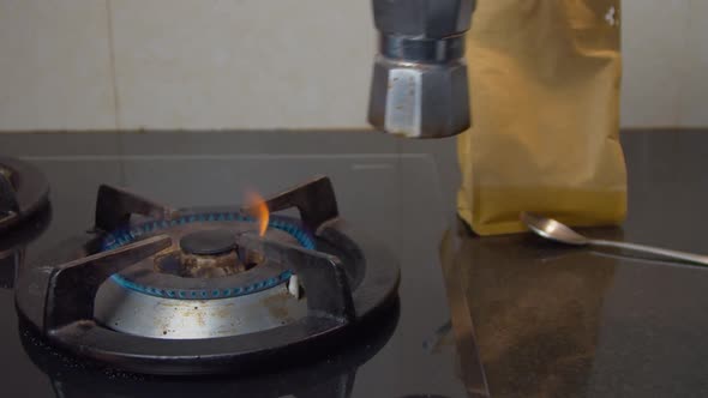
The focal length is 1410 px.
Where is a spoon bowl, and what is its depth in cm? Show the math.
Position in the image: (553, 229)
Opposite edges: (521, 216), (588, 243)
Apparent size = sqrt((588 - 521)^2 + (243 - 216)^2) = 72 px
True size ≈ 4.8 cm
Depth = focal length * true size / apparent size = 1410 * 4.8 / 72 = 94.0 cm
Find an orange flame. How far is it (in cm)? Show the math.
Position in the image: (258, 211)
Opposite edges: (251, 191), (264, 234)
Apparent size = sqrt((264 - 251)^2 + (234 - 191)^2) = 45 px
True size ≈ 2.8 cm
Depth = focal length * true size / apparent size = 1410 * 2.8 / 45 = 87.7 cm
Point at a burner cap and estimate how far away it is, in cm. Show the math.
Position in the image: (209, 242)
Opposite edges: (180, 245), (235, 240)
Apparent size = sqrt((235 - 180)^2 + (245 - 240)^2) = 55 px
True size ≈ 3.2 cm
Depth = focal length * true size / apparent size = 1410 * 3.2 / 55 = 82.0 cm
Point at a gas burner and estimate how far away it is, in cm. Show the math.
Position in the image: (207, 285)
Opposite edges: (16, 296), (397, 271)
Apparent size = sqrt((397 - 16)^2 + (296 - 271)^2) = 382 px
True size ≈ 21.0 cm
Depth = focal length * true size / apparent size = 1410 * 21.0 / 382 = 77.5 cm
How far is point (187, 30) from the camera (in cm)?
110.9
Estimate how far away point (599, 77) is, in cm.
92.5
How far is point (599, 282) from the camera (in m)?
0.868
